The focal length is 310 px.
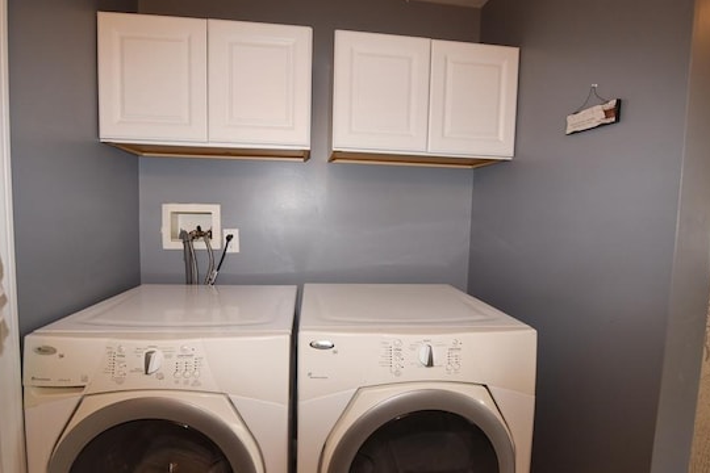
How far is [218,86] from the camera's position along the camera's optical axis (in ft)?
4.01

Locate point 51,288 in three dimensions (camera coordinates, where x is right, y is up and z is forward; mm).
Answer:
(-981, -168, 950)

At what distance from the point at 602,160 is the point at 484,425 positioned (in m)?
0.88

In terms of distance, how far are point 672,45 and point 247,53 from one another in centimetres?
131

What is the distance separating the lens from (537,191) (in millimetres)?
1336

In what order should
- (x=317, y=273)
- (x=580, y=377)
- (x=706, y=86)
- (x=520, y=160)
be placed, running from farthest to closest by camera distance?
(x=317, y=273), (x=520, y=160), (x=580, y=377), (x=706, y=86)

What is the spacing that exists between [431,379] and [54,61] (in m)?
1.54

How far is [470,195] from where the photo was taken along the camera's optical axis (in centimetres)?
184

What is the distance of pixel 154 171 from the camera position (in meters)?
1.55

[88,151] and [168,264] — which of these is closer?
[88,151]

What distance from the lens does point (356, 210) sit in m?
1.74

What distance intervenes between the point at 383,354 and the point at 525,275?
2.66 feet

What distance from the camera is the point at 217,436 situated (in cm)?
82

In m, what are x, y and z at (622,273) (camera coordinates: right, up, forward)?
(0.78, -0.11, 0.97)

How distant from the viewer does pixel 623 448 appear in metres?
0.96

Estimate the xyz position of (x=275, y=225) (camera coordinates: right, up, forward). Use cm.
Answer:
(-44, 6, 166)

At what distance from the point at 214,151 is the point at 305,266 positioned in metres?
0.74

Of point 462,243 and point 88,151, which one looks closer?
point 88,151

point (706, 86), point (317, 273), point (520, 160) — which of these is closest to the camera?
point (706, 86)

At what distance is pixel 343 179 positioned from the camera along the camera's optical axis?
171cm

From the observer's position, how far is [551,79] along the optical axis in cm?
126

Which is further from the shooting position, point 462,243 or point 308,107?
point 462,243

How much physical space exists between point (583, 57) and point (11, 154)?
1.77m
